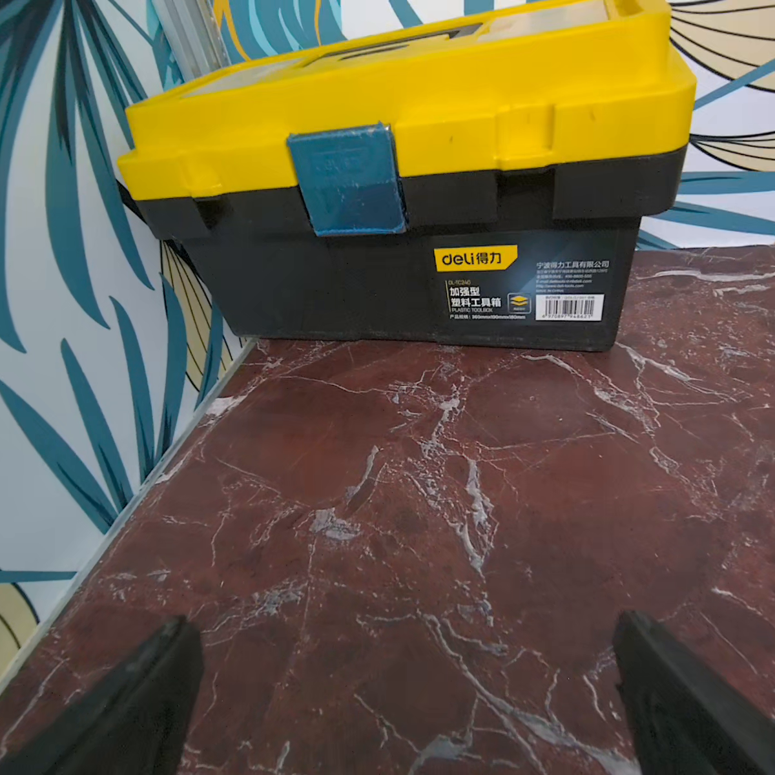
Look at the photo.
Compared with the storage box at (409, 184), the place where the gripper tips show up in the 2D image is lower.
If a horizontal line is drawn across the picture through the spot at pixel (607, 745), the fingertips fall above it.
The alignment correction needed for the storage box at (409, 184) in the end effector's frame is 0.2 cm to the right and 7.1 cm up.
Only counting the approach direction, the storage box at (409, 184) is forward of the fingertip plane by 20.8 cm.
